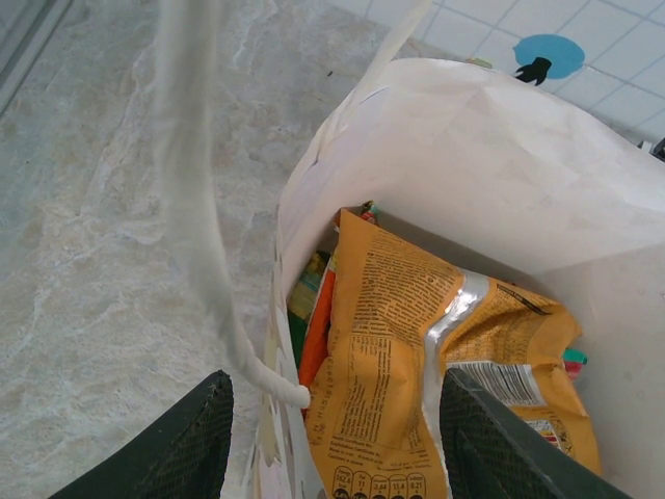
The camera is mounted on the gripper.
Which has the lower depth value, point (490,52) or point (341,81)?
Point (341,81).
Tell me the distance from the viewpoint to point (442,262). A rough figure will do.
217mm.
Find the distance between point (530,94) and point (490,52). A rough figure will do.
452mm.
depth from camera for point (654,124)
A rough figure will do.
571mm.
Is it the case that point (530,94) is closer to the camera than point (356,245)? Write 1 for yes and 0 for no.
1
